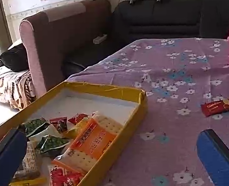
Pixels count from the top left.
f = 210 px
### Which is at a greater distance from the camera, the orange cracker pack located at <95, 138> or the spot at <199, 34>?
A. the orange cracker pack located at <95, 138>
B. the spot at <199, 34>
B

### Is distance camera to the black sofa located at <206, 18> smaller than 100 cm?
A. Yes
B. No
B

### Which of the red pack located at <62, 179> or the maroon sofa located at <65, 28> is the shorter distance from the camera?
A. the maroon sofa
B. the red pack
B

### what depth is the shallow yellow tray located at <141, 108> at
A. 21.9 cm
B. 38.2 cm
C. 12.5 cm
B

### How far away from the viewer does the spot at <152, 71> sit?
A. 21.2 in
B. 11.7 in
A

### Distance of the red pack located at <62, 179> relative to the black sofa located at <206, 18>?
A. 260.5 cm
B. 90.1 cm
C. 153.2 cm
C

